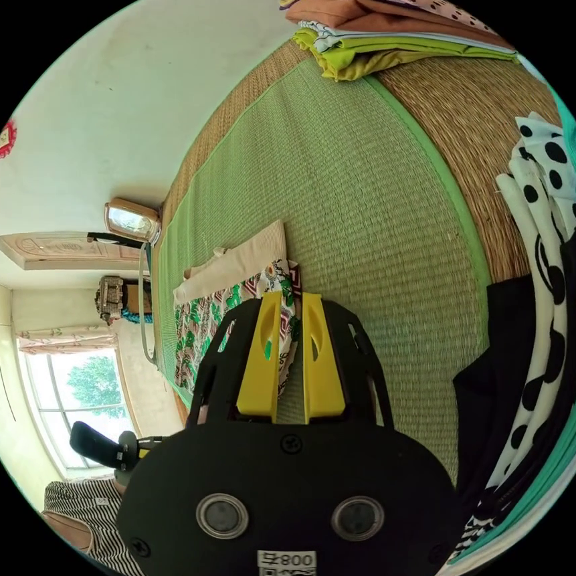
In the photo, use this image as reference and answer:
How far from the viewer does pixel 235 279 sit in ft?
0.866

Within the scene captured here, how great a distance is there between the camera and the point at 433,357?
0.334ft

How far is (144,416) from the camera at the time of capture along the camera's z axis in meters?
2.078

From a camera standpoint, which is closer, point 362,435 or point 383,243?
point 362,435

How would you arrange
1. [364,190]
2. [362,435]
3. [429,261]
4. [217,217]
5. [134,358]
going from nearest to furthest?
[362,435] → [429,261] → [364,190] → [217,217] → [134,358]

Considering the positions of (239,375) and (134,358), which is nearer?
(239,375)

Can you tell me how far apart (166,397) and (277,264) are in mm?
3605

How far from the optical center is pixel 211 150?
0.410 meters

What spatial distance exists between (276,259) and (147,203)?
3.438 feet

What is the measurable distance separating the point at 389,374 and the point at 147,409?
144.84 inches

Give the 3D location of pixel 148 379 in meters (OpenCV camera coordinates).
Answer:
(-2.292, 1.445, 2.328)

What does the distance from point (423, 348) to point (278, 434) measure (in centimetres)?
11.8

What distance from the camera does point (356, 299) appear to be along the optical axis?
0.488 feet

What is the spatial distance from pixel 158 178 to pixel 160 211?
0.749ft

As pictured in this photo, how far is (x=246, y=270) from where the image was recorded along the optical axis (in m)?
0.245

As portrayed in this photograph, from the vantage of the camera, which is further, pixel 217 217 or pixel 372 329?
pixel 217 217

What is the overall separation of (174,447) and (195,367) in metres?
0.444

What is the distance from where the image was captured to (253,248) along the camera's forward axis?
235mm

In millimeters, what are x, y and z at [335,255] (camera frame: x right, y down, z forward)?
(42, -30, 164)

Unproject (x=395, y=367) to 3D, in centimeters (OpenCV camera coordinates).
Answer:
(8.2, 6.0, 12.1)

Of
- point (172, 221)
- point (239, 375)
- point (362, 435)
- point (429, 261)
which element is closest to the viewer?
point (362, 435)

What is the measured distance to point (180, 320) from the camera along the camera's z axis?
1.552 ft

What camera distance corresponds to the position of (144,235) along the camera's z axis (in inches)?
38.88
